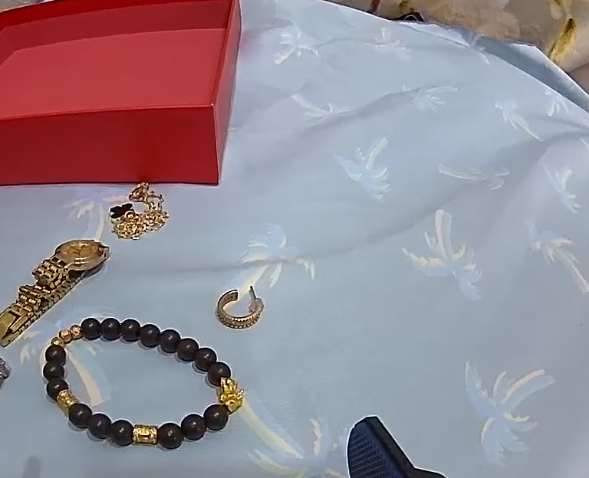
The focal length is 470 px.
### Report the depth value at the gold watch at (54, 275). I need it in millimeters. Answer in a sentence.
The distance between the lens and the gold watch at (54, 275) is 183 millimeters.

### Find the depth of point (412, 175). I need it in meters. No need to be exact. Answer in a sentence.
Point (412, 175) has a depth from the camera of 0.29 meters.

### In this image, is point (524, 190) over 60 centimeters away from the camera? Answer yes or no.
no

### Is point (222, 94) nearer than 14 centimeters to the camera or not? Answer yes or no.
no

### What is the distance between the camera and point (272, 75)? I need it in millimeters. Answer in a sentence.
Along the camera's viewing axis, point (272, 75) is 367 millimeters out.

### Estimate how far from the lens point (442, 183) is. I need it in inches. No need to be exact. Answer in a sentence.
Seen from the camera, point (442, 183) lies at a depth of 11 inches.

